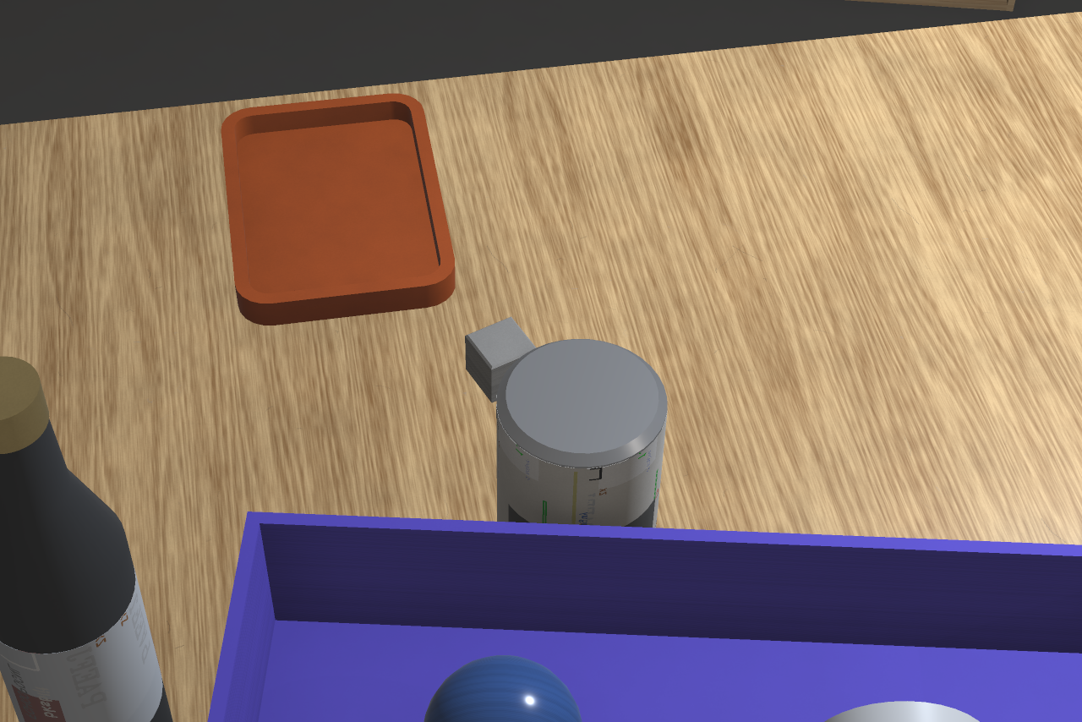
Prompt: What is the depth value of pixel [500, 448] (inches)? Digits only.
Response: 31.2

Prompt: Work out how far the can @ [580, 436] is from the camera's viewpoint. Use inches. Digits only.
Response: 30.2

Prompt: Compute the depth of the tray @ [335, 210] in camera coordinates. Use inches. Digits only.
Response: 40.1

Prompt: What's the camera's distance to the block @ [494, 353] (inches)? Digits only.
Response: 35.9

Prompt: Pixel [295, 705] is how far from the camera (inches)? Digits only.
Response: 31.4

